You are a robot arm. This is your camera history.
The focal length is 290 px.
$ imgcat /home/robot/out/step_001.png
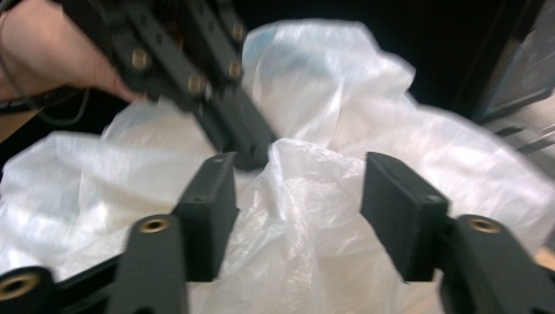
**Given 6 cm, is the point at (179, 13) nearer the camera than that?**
nope

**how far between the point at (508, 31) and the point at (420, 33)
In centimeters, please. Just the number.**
32.2

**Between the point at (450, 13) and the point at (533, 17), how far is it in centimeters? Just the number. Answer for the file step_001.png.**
28.2

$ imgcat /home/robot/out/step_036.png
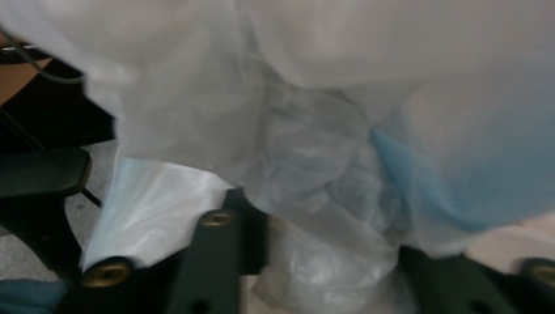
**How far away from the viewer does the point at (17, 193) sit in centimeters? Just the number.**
37.0

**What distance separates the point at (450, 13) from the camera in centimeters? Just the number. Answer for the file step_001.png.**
116.4

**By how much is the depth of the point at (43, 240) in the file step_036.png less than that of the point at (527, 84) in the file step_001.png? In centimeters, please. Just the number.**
99.8

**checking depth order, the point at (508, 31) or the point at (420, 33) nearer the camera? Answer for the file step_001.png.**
point at (508, 31)

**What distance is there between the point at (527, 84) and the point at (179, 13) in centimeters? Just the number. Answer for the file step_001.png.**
189.4

